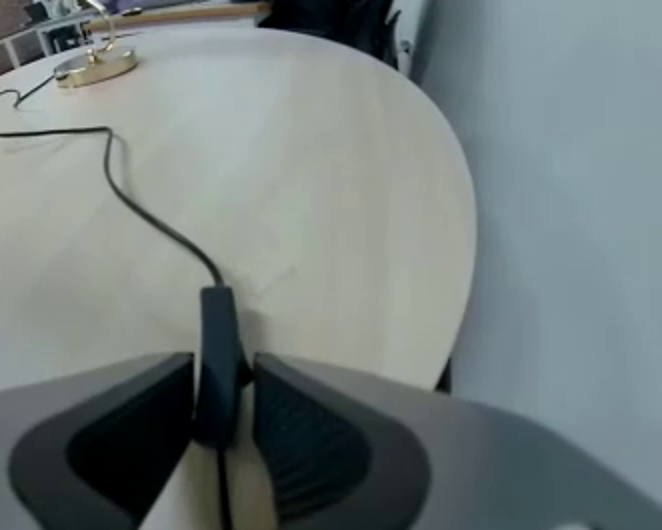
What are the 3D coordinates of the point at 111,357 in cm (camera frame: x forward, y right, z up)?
(10.7, -9.0, -4.5)

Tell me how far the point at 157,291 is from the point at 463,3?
1291mm

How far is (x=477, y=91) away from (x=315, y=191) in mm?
900

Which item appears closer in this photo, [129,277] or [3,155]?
[129,277]

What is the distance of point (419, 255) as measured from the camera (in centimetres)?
17.4

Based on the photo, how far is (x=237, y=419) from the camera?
0.112 meters

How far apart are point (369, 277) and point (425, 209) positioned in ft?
0.229

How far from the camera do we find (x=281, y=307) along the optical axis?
14.0 centimetres

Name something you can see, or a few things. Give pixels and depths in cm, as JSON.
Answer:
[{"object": "black inline switch", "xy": [215, 349], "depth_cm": 10.9}]

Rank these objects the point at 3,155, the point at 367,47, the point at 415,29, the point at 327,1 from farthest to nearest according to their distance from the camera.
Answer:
the point at 415,29 → the point at 367,47 → the point at 327,1 → the point at 3,155

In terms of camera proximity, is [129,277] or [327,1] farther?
[327,1]

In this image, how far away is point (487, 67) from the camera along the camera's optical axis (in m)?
0.752

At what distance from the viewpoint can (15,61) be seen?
4.741 ft

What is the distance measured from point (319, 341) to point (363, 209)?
90mm

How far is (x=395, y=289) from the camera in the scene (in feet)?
0.518

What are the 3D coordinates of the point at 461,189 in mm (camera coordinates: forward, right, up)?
(218, 94, 50)

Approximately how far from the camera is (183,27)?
2.497 ft

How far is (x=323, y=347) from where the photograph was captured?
13.3 cm
